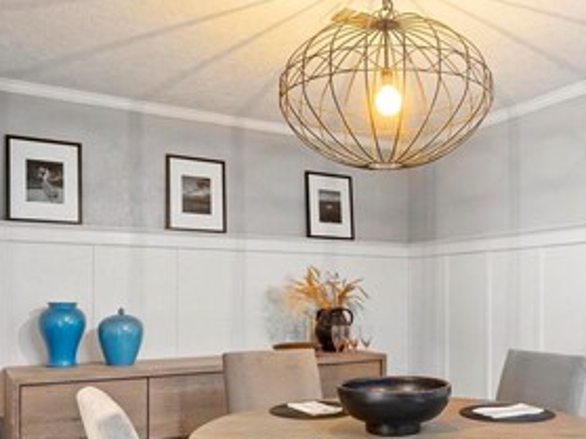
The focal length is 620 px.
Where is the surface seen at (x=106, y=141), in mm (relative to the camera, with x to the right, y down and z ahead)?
(-1042, -414, 3811)

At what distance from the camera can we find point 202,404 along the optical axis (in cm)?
331

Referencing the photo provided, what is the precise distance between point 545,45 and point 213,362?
2.36 meters

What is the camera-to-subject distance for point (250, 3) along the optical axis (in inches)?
103

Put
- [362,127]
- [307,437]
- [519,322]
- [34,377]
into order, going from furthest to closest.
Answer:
[362,127]
[519,322]
[34,377]
[307,437]

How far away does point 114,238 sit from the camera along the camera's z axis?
12.2 ft

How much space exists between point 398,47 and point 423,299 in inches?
82.0

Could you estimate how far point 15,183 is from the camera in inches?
140

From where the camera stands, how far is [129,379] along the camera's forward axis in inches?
125

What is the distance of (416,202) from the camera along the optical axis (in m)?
4.66

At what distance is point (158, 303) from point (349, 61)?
1.78 meters

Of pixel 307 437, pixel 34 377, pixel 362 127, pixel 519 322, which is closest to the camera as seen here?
pixel 307 437

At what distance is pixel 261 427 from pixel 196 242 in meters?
1.98

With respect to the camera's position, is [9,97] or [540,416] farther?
[9,97]

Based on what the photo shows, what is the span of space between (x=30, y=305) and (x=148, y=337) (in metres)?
0.64

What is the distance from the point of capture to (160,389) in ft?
10.6

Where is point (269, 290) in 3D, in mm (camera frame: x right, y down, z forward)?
(-137, 487, 4132)

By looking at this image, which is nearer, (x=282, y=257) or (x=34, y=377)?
(x=34, y=377)

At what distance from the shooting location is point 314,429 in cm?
205

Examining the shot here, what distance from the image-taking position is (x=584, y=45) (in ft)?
9.38

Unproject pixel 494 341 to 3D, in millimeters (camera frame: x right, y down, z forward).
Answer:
(1281, 772, 3752)

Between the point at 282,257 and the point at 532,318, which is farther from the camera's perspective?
the point at 282,257

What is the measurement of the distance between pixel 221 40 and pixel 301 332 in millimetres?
1990
